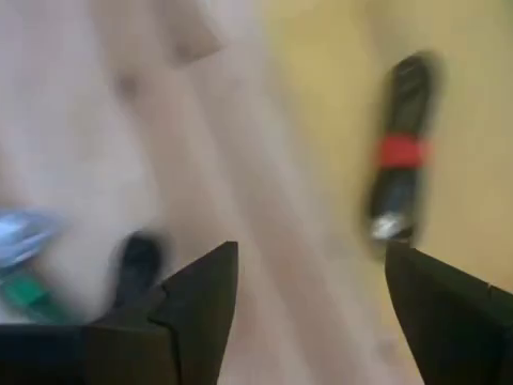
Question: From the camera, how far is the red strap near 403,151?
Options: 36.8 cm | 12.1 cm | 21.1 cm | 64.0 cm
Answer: 21.1 cm

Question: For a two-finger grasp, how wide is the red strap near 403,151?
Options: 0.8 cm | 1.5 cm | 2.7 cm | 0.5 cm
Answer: 2.7 cm

